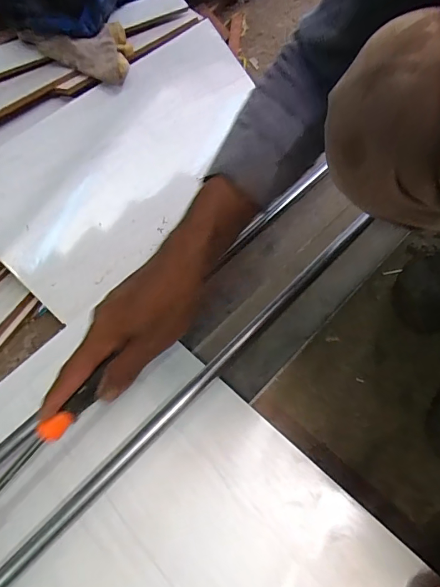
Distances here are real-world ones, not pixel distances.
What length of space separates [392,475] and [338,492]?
10.2cm

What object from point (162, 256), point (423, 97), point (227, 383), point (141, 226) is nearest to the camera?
point (423, 97)

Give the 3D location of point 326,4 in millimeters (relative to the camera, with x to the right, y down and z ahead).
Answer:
(90, -244, 339)

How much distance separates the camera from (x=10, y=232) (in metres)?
0.591

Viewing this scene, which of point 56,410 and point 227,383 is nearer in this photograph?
point 56,410

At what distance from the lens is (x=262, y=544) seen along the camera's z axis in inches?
17.87

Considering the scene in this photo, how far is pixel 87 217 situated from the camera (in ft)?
2.042

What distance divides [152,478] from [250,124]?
396 millimetres

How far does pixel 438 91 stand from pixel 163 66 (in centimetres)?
56.7

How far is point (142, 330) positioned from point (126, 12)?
0.569 m

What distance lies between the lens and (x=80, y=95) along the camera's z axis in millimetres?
625

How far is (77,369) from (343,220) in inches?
17.79

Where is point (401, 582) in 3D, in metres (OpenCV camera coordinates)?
(0.196, 0.310, 0.429)

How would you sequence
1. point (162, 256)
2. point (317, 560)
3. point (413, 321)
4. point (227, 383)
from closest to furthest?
point (162, 256) → point (317, 560) → point (227, 383) → point (413, 321)

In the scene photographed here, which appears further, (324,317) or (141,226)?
(141,226)

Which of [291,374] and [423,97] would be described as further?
[291,374]

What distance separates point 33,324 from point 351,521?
0.495m

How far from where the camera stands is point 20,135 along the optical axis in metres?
0.601

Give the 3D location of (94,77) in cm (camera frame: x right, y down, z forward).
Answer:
(-18.6, -32.2, 62.5)

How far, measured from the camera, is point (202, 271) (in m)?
0.354

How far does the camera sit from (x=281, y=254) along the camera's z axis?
608 millimetres

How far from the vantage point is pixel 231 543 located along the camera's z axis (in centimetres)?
45.6

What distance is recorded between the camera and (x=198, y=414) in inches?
19.94
